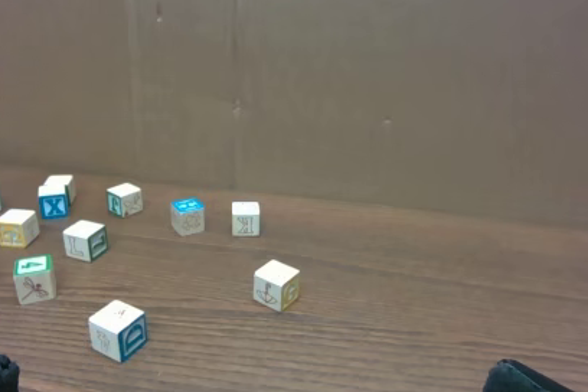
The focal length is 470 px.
Tell me the sideways offset of the block @ (117, 327) relative to the end effector. Measure in mm. Number only. Use signs: + is right.
-107

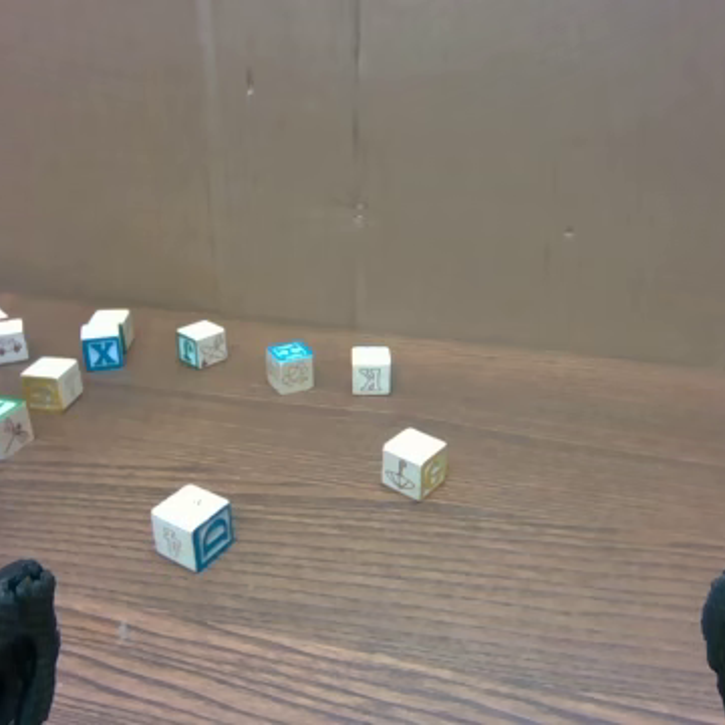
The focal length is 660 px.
Tell me the sideways offset of the block @ (192, 524) relative to the end effector. Measure in mm. Number only. Use signs: + is right.
-107

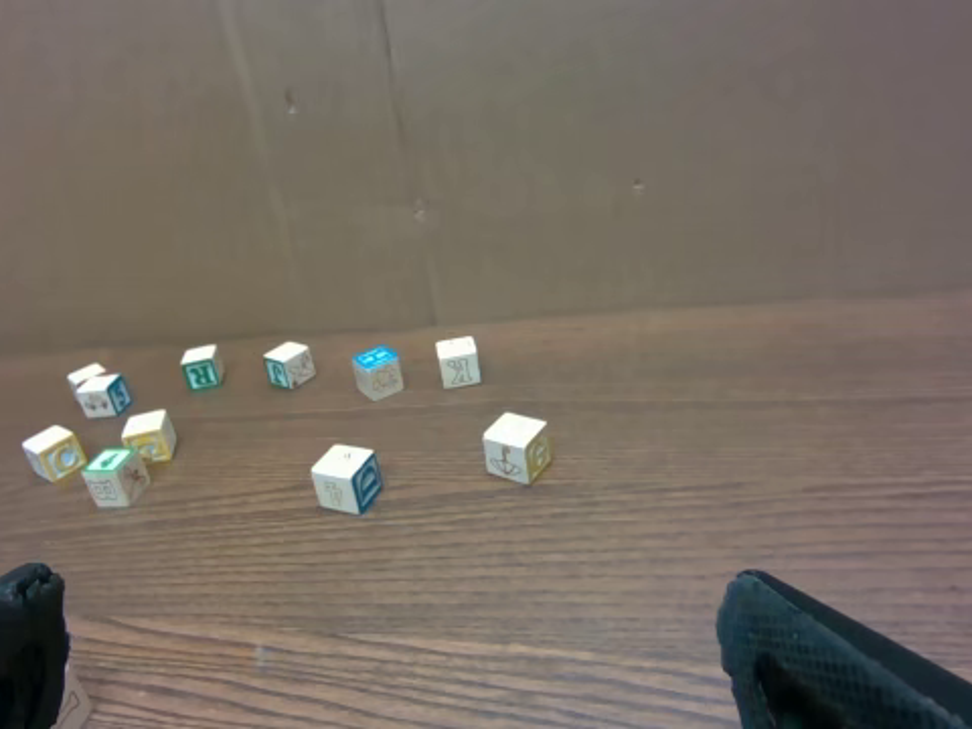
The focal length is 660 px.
Tell me the sideways offset of the white cube @ (519, 448) relative to the end effector. Measure in mm. Number only. Positive means right.
+66

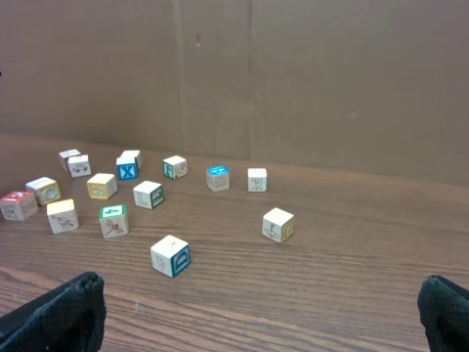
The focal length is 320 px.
Tell me the sideways offset of the white cube @ (277, 219) relative to the end effector. Measure in mm. Number only. Positive means right.
+9

